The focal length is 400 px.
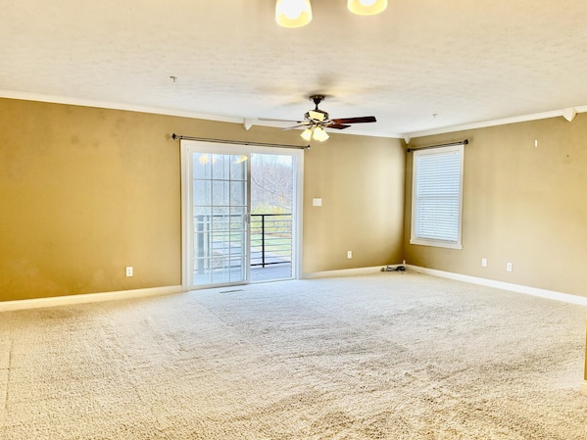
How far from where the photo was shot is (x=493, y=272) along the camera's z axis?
19.7ft

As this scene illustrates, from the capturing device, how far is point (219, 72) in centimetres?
363

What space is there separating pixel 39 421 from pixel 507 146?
242 inches

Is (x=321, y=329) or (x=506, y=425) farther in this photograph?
(x=321, y=329)

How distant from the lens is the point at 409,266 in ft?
24.3

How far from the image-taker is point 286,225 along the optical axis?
780cm

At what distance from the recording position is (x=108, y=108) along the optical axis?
491 cm

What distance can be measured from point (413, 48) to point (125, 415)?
3.19 metres

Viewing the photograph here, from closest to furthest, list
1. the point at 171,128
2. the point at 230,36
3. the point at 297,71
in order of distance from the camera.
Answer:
1. the point at 230,36
2. the point at 297,71
3. the point at 171,128

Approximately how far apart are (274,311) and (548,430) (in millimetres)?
2897

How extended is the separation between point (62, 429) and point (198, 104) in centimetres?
377

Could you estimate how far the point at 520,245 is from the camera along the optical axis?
18.6ft

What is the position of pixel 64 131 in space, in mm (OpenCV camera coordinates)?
(-2694, -1035, 4670)

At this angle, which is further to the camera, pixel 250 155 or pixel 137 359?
pixel 250 155

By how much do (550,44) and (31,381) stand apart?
4432 mm

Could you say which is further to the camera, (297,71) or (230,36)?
(297,71)

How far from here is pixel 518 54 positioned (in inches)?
124

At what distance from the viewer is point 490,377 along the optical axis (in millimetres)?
2934

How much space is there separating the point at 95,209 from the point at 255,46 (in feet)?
10.1

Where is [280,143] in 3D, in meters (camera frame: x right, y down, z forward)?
(-0.20, -1.18, 6.16)

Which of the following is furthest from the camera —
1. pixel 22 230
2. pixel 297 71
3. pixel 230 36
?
pixel 22 230

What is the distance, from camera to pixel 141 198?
204 inches

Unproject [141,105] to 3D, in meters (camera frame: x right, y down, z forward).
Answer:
(-1.91, -1.44, 5.01)
